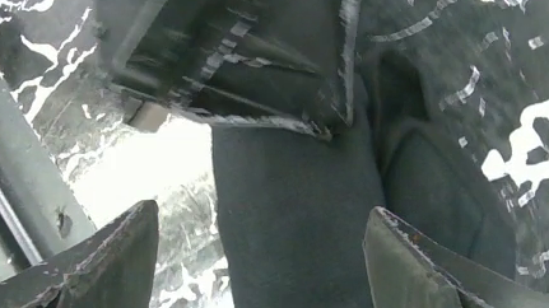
What is the lateral distance, with direction, from the gripper tips to the cloth at pixel <299, 196>?
0.016 m to the right, roughly.
Forward gap along the approach axis between gripper tips and the cloth at pixel <299, 196>?
Around 0.032 m forward.
